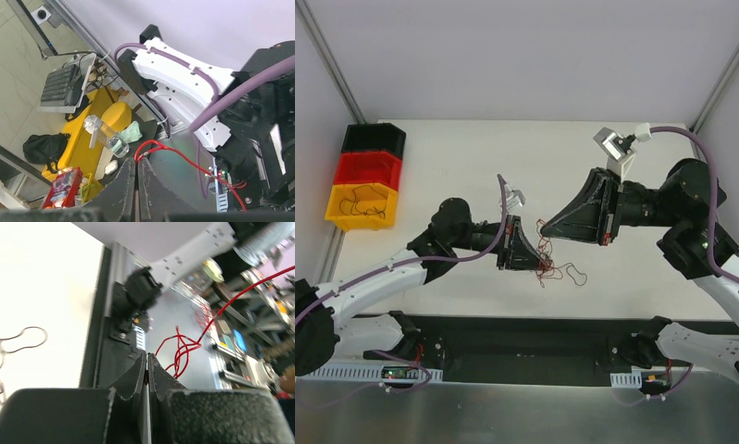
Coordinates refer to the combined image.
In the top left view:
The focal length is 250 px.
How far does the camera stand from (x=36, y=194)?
2599mm

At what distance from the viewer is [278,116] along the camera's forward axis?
27.5 centimetres

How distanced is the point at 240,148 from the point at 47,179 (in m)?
2.300

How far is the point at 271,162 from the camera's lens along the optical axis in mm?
621

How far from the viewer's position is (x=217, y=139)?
548mm

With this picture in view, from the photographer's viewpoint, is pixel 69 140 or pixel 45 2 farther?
pixel 69 140

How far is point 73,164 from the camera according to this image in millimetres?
2381

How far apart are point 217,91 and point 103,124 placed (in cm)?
66.1

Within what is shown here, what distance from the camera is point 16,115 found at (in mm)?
2587

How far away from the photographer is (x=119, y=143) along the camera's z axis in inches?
39.29

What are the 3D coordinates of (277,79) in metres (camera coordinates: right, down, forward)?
(0.121, -0.029, 0.241)

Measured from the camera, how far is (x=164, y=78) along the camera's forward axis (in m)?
0.427

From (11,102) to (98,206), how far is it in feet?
9.426

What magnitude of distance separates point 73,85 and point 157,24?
0.307m

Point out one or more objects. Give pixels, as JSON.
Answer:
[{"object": "red cable", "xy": [155, 145]}]

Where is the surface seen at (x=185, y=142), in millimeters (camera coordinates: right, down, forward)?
(130, 108, 876)
